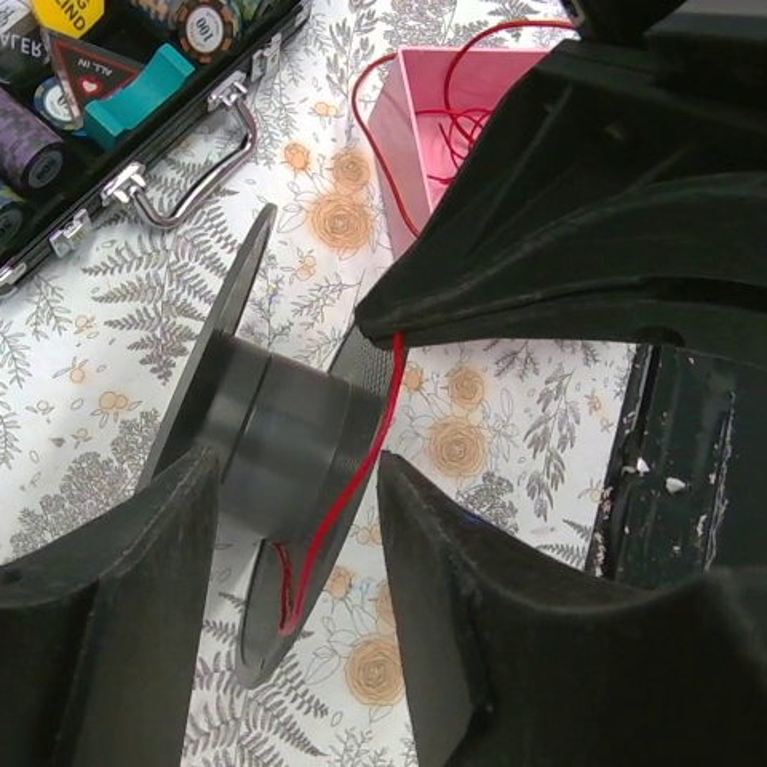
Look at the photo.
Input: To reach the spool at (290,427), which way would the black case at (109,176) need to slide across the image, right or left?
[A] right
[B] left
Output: A
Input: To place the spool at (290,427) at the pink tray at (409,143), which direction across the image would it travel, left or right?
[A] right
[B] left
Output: A
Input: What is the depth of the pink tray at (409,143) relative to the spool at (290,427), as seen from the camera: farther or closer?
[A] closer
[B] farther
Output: B
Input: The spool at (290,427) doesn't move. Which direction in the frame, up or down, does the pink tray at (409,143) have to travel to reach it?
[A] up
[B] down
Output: B
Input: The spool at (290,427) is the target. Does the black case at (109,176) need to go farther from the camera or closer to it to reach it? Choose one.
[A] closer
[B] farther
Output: A
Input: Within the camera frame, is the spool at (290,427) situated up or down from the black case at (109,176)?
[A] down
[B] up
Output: A
